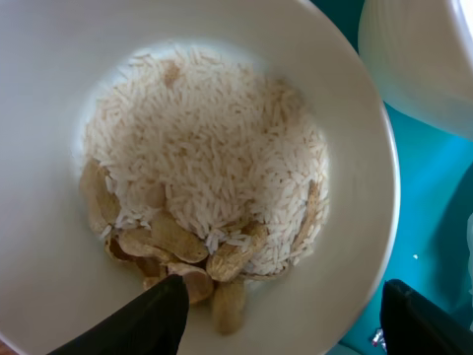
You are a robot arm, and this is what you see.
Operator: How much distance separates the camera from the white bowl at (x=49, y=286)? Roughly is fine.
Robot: 10 centimetres
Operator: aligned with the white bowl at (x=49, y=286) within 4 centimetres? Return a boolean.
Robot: false
